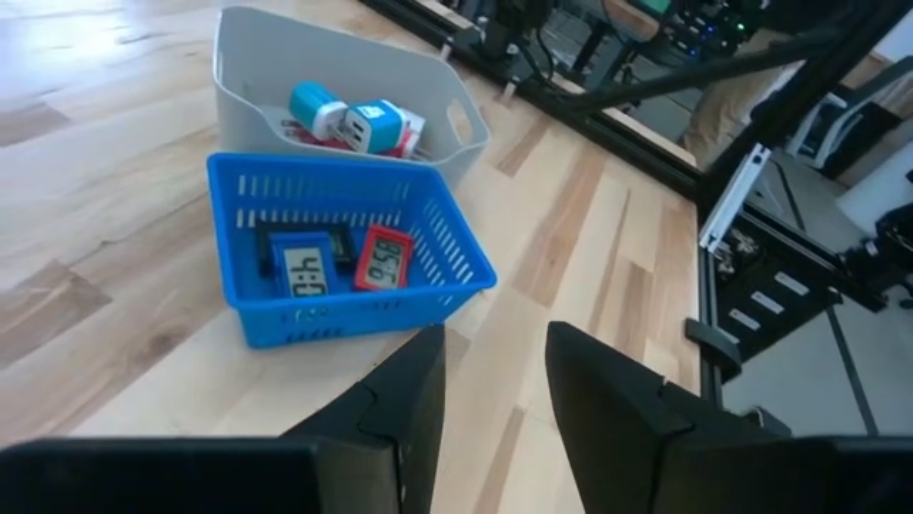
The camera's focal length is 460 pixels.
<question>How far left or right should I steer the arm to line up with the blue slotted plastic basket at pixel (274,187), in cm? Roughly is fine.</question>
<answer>13 cm to the left or so.</answer>
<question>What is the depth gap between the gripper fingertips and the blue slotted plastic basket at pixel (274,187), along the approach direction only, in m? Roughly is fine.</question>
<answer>Still 0.20 m.</answer>
